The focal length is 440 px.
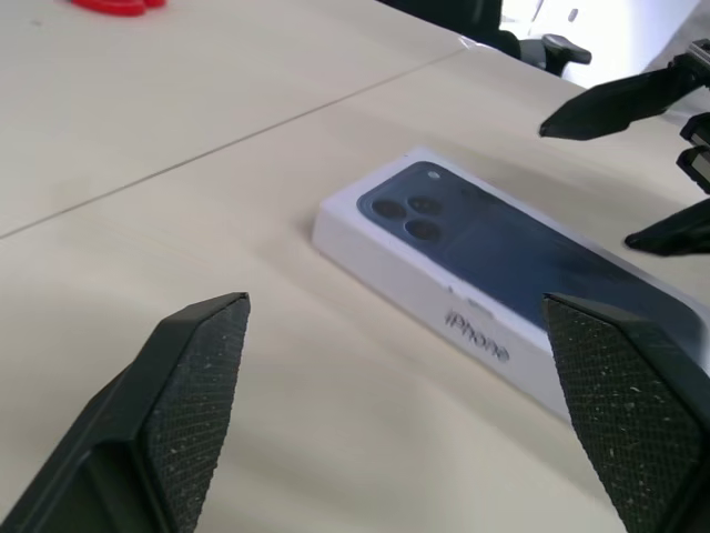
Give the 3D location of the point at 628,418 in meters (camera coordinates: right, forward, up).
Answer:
(0.044, 0.070, -0.024)

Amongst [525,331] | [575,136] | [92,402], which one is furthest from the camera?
[575,136]

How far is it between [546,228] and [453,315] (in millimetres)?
91

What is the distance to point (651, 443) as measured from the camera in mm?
65

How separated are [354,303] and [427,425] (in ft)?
0.21

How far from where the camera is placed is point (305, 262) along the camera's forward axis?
218 millimetres

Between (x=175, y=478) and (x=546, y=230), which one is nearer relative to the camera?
(x=175, y=478)

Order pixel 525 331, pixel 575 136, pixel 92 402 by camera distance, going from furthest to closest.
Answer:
1. pixel 575 136
2. pixel 525 331
3. pixel 92 402

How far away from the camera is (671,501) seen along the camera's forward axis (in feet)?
0.20

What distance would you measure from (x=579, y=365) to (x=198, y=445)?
0.07 meters

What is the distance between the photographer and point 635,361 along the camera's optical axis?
0.07 metres

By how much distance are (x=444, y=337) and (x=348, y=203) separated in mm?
77

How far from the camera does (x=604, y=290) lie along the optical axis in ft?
0.69

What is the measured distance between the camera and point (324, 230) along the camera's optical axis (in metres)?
0.22

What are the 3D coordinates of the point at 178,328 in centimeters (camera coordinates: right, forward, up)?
(-3.0, 7.4, -1.0)

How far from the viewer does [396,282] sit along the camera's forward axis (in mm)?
201

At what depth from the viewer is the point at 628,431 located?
0.07 m

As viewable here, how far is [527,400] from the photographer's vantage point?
0.18 m

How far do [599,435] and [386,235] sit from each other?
0.432 ft

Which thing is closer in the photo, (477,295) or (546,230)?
(477,295)

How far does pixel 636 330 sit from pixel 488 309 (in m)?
0.10

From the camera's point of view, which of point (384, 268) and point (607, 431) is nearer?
point (607, 431)

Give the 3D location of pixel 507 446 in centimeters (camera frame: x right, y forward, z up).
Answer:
(5.8, 16.6, -6.8)
